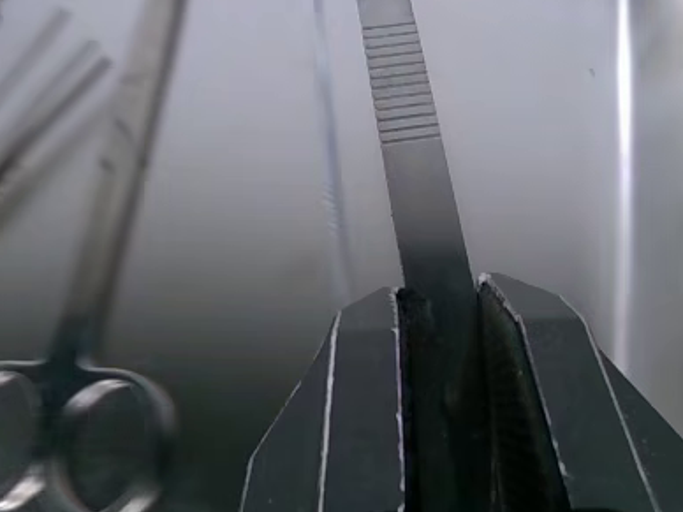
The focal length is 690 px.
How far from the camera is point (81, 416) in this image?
127 mm

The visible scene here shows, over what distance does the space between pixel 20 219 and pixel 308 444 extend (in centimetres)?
11.5

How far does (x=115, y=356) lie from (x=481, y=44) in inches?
3.87

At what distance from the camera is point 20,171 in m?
0.162

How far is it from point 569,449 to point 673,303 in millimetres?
65

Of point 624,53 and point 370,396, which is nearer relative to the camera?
point 370,396

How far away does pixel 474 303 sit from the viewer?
0.313ft

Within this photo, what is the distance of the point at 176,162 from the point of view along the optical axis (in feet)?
0.494

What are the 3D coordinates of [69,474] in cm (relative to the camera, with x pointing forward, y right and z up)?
(12.2, -4.7, -3.8)

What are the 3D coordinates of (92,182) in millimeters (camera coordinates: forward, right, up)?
(154, -54, 16)

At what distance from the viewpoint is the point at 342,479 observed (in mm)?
60

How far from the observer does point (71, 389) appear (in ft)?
0.426

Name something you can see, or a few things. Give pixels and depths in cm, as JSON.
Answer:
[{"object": "slim flat-handled instrument", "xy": [403, 108], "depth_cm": 11.3}]

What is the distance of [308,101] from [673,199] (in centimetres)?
7.6

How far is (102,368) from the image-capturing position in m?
0.130

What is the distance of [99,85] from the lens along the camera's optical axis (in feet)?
0.553

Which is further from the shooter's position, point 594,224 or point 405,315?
point 594,224

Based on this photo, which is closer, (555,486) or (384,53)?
(555,486)
